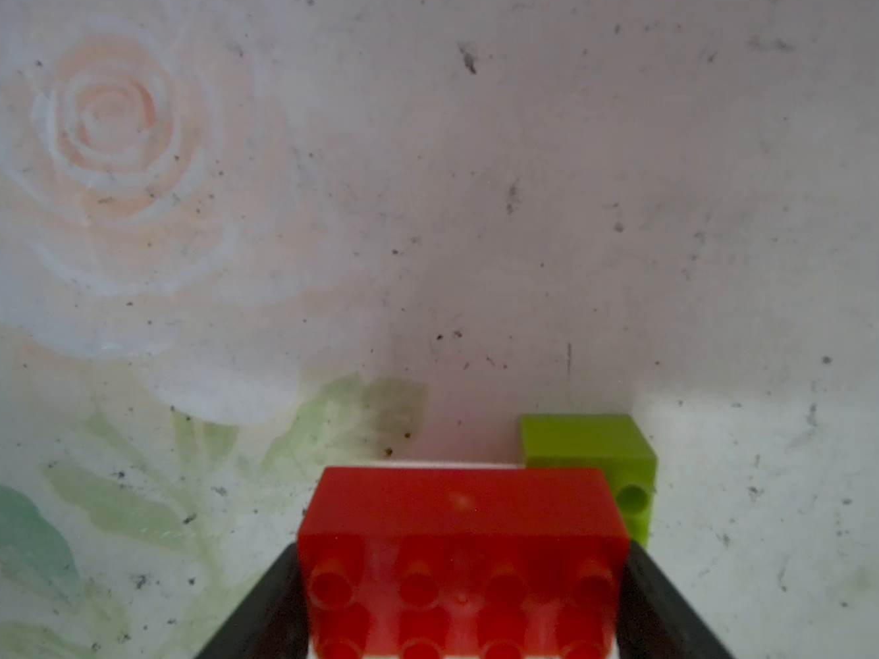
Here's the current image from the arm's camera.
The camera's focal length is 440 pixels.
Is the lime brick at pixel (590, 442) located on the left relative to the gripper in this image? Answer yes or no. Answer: No.
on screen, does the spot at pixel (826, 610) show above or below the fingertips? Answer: Below.
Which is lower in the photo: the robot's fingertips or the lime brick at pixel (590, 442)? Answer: The robot's fingertips.
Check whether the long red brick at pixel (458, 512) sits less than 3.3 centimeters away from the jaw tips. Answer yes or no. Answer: Yes.
